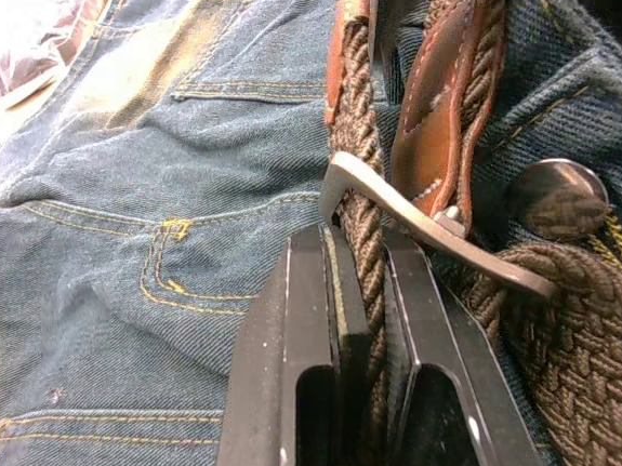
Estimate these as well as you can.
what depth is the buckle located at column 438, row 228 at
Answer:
Close to 6.8 centimeters.
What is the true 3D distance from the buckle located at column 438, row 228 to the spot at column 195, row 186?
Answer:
I get 14.8 centimeters.
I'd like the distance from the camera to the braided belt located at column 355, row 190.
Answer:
Close to 7.8 centimeters.
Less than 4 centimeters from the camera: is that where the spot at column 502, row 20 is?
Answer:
no
